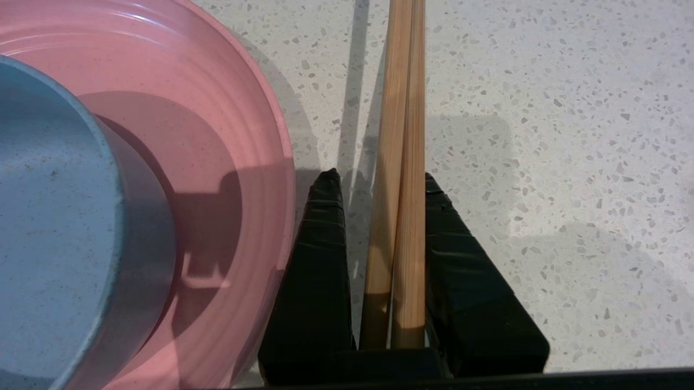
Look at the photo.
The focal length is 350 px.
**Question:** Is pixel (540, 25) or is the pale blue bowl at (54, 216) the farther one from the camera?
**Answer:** pixel (540, 25)

